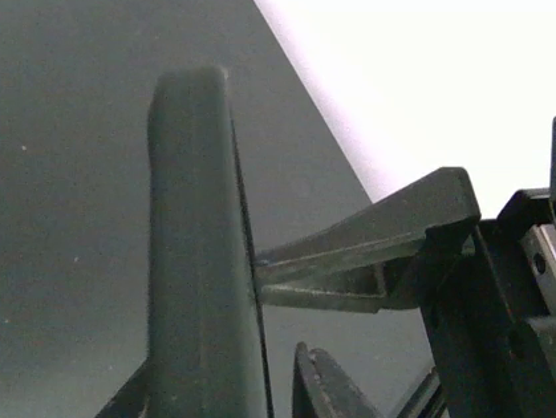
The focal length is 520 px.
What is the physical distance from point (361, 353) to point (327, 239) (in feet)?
1.179

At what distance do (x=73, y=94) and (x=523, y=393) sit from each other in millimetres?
352

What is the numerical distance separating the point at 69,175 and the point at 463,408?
0.283 meters

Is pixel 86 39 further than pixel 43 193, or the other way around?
pixel 86 39

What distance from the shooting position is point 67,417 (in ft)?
0.927

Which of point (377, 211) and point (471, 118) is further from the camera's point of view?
point (471, 118)

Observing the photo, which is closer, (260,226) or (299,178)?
(260,226)

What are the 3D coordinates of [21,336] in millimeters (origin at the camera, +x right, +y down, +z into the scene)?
(-144, 72, 283)

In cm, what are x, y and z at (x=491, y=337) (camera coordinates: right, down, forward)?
(6.6, 4.0, 16.8)

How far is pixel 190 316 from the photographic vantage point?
0.064 metres

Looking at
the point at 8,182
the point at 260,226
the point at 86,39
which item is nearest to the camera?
the point at 8,182

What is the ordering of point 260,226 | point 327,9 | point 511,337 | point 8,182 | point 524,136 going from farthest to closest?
point 327,9 > point 524,136 > point 260,226 > point 8,182 > point 511,337

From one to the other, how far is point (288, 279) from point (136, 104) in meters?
0.307

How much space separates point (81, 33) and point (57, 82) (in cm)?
6.3

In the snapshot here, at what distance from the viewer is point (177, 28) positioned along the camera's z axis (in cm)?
51.0

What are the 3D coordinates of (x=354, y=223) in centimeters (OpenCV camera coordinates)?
(2.3, 0.4, 15.9)

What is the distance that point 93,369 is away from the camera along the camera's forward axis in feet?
1.000

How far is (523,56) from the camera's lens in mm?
565

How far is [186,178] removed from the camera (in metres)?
0.070

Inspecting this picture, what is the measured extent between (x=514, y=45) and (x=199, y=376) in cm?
60.1

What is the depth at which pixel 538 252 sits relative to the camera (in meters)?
0.158

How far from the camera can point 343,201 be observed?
58.4 cm

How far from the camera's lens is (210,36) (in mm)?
543
